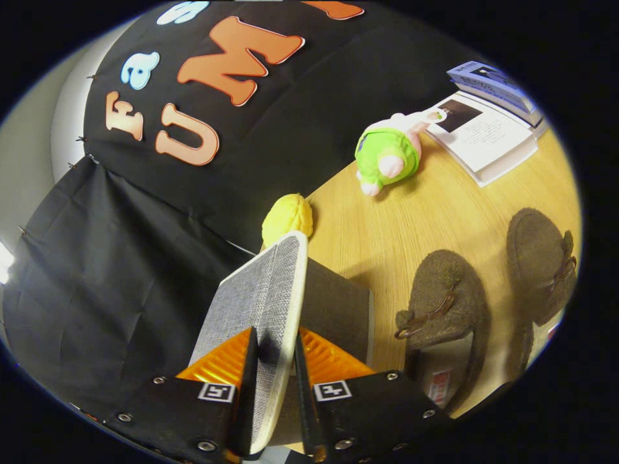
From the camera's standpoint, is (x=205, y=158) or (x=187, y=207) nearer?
(x=205, y=158)

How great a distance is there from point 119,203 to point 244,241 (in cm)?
77.0

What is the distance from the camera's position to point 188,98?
0.514m

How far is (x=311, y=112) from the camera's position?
0.561m

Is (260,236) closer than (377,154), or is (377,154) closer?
(377,154)

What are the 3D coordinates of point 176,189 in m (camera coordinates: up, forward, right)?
(0.263, 0.905, -0.668)

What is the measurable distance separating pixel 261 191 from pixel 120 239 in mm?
775

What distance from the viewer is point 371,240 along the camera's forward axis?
1.214ft

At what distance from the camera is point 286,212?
0.520m

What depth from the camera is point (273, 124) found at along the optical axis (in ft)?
2.001

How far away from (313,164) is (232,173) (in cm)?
34.2

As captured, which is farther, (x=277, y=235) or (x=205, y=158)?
(x=205, y=158)

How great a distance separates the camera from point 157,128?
0.617 m

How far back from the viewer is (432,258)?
246 millimetres

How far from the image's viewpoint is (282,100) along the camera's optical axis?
1.753 ft

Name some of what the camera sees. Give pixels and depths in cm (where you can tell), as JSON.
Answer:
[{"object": "wooden table", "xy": [373, 225], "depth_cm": 38.8}, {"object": "yellow toy", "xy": [287, 218], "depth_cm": 51.1}, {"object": "storage box lid", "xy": [260, 303]}]

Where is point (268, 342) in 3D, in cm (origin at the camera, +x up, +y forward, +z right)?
(-8.6, 12.3, -2.5)

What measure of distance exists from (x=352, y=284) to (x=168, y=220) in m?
1.012
